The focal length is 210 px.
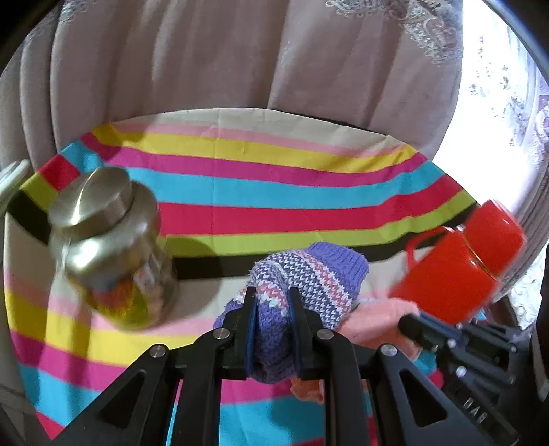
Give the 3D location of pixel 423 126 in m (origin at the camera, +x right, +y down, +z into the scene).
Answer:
(0.433, -0.311, 0.423)

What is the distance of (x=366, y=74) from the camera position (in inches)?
14.09

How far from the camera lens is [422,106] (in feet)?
1.246

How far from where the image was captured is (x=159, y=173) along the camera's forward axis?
1.188 feet

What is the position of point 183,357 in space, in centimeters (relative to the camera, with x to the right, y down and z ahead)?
(-3.1, 4.4, 6.3)

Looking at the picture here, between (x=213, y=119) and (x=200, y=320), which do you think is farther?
(x=213, y=119)

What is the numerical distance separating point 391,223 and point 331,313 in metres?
0.395

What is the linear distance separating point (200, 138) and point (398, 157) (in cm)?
52.5

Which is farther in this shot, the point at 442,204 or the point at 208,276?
the point at 442,204

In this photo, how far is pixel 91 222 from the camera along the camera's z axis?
0.417ft

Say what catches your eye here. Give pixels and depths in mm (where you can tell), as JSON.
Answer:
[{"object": "steel jar", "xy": [109, 247], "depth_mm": 137}, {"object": "worktop", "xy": [240, 192], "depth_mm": 415}, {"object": "purple striped knitted sock", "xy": [308, 274], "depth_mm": 117}, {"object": "red flask", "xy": [463, 261]}]

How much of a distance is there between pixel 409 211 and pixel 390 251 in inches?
6.07

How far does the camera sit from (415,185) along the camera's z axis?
1.523 feet

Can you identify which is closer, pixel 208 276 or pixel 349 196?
pixel 208 276

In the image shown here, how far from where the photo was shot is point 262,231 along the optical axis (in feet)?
1.200

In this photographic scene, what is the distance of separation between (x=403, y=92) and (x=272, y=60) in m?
0.345

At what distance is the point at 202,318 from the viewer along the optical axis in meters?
0.238

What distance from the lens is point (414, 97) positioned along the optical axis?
0.370 meters
